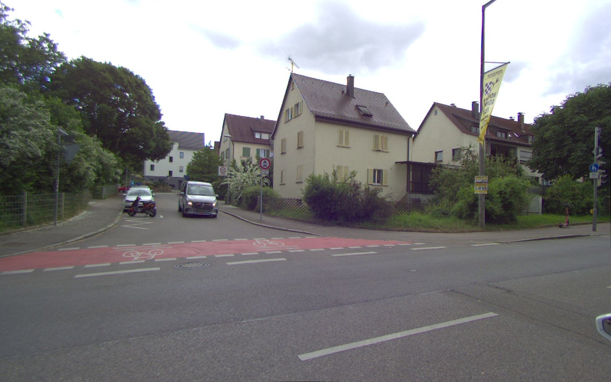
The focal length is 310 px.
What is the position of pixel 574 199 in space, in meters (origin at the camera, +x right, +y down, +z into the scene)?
(18.42, 0.42, 21.64)

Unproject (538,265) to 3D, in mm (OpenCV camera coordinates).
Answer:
(5142, 1559, 6992)

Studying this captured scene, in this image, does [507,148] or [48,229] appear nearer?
[48,229]

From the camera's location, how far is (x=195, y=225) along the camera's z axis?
1337 centimetres

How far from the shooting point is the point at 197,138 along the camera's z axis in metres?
73.9

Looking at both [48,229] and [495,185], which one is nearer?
[48,229]

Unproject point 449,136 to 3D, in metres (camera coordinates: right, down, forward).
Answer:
(15.91, -6.16, 35.14)

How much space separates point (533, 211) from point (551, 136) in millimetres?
7989

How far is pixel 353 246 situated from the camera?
383 inches

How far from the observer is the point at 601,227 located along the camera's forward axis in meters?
16.7

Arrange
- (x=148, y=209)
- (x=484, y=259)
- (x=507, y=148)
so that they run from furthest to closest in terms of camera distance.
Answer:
(x=507, y=148)
(x=148, y=209)
(x=484, y=259)

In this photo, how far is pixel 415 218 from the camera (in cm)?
1532

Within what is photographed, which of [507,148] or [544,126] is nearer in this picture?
[544,126]

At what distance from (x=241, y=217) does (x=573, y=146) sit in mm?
24901

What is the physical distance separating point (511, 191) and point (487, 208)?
2.17 meters

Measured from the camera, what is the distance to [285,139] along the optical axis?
29.5 meters

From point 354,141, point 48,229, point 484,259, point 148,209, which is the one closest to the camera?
point 484,259

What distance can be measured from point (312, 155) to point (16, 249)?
61.7ft

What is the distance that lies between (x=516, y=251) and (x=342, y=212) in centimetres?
847

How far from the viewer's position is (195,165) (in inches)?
1717

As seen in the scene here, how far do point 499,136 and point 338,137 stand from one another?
21.1m

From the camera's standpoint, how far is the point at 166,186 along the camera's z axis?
6468 cm

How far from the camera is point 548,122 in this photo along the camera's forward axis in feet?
86.2
